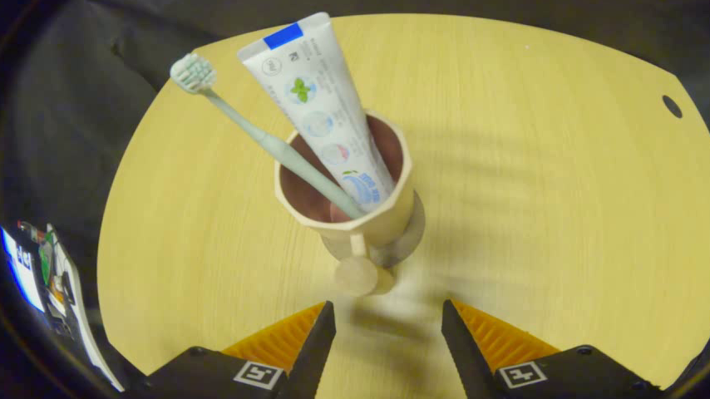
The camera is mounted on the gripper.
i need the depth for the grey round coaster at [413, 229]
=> about 21.9 centimeters
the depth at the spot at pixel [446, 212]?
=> about 22.2 centimeters
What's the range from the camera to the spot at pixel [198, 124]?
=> about 33.5 centimeters
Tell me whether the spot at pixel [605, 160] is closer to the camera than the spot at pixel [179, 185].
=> yes
